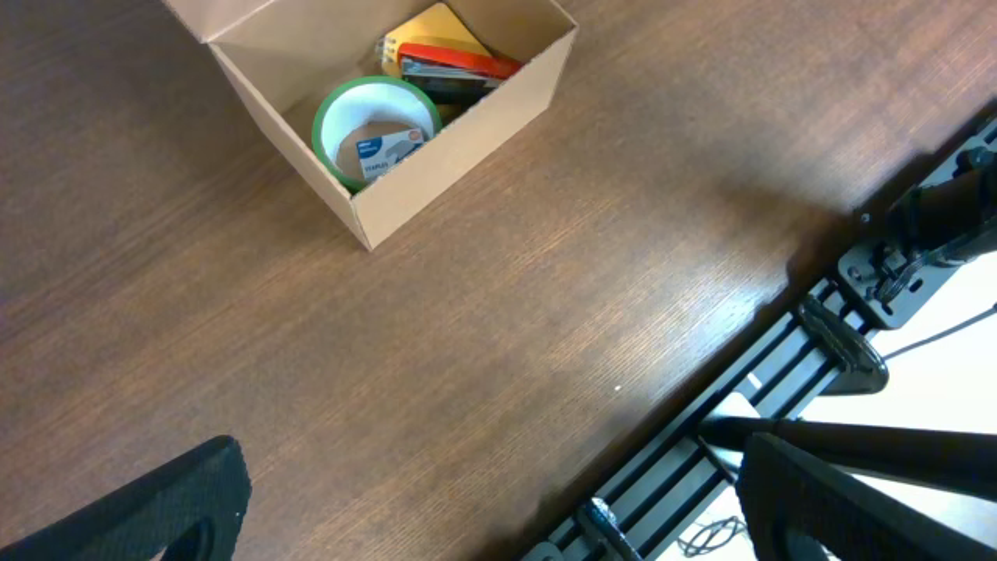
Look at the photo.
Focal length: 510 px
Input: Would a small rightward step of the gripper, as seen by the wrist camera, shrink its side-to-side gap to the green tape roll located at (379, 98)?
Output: no
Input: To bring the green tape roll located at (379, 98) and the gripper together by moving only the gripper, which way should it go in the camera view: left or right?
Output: left
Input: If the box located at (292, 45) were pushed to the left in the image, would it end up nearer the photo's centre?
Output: no
